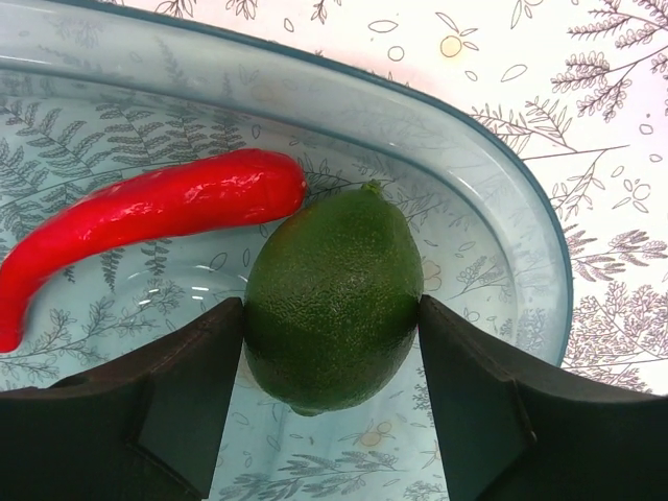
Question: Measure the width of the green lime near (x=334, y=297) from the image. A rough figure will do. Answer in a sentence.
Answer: The breadth of the green lime near (x=334, y=297) is about 0.07 meters.

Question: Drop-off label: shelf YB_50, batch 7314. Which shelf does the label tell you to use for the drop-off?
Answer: The label says to use shelf YB_50.

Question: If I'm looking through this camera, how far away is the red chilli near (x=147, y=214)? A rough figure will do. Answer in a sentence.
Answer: The depth of the red chilli near (x=147, y=214) is 0.15 meters.

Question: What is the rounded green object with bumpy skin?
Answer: A lime

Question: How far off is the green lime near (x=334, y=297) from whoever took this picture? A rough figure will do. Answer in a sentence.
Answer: Judging by eye, the green lime near (x=334, y=297) is 0.13 meters from the camera.

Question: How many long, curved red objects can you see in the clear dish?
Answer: Just one

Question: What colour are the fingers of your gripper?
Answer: My gripper's fingers are black.

